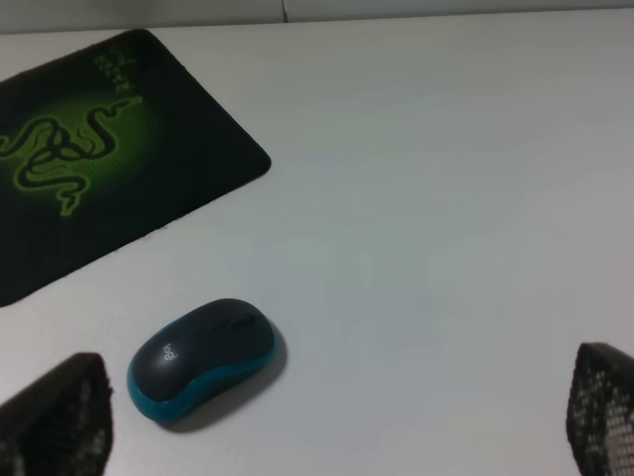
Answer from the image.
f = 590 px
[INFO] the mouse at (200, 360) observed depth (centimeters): 36.9
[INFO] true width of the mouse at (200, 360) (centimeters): 5.6
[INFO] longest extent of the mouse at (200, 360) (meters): 0.097
